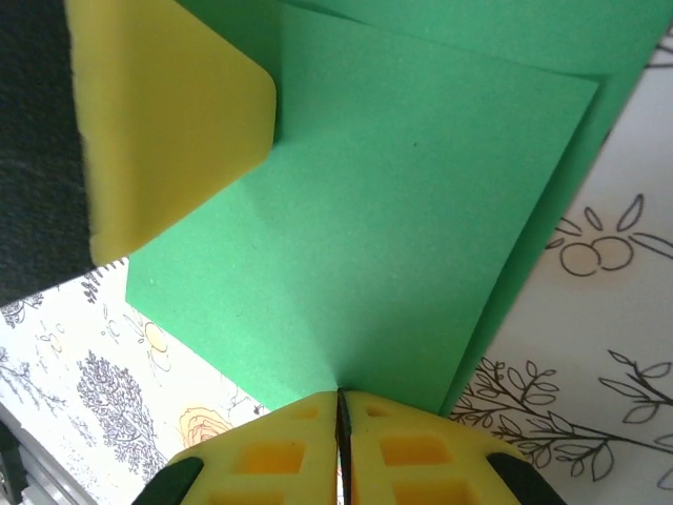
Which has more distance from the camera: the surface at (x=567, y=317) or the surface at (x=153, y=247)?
surface at (x=153, y=247)
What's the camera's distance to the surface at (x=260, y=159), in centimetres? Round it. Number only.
8
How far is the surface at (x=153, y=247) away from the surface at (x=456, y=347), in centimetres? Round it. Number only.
8
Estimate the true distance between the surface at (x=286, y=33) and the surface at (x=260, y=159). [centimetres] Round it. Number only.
2
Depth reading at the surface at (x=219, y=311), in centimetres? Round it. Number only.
11
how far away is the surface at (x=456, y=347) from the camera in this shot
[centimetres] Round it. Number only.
7
